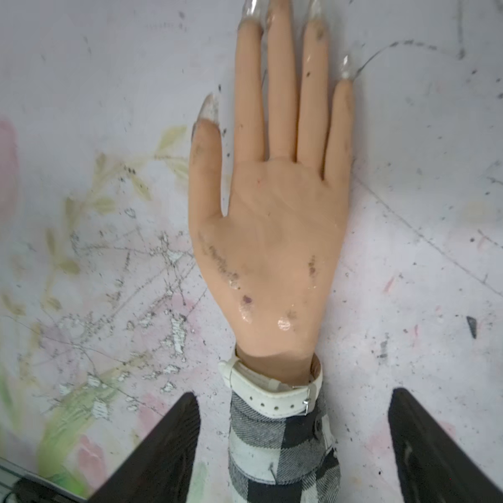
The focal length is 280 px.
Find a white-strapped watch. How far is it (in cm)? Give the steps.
Pixel: (279, 400)
Endpoints: (229, 387), (321, 386)
Size in pixels = sqrt((321 - 229)**2 + (387 - 386)**2) = 92 px
Actual size ~ 5.2 cm
Distance = focal length * actual size / size in pixels = 280 * 5.2 / 92 = 15.8 cm
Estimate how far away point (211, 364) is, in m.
0.231
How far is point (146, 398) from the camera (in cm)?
26.6
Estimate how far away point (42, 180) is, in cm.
25.6
